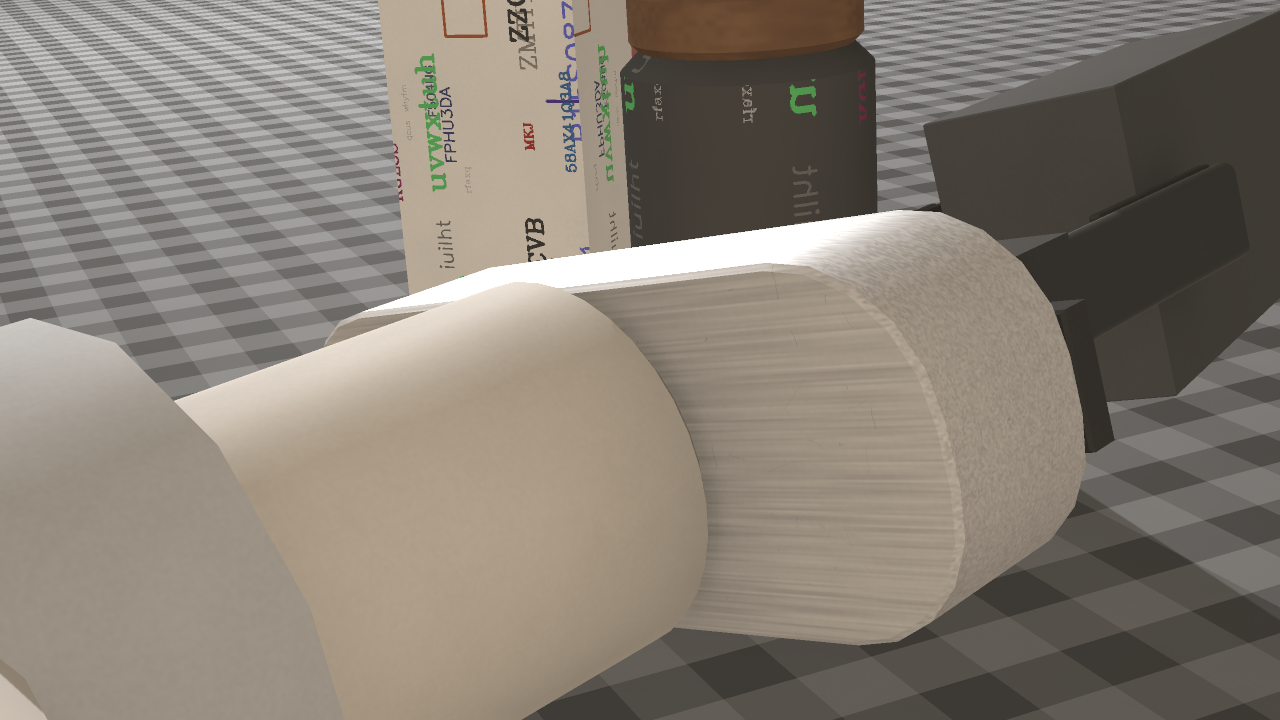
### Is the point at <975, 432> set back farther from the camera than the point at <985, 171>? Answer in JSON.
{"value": false}

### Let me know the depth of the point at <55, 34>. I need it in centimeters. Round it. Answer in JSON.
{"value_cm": 164}

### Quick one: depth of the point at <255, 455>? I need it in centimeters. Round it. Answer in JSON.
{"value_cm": 19}

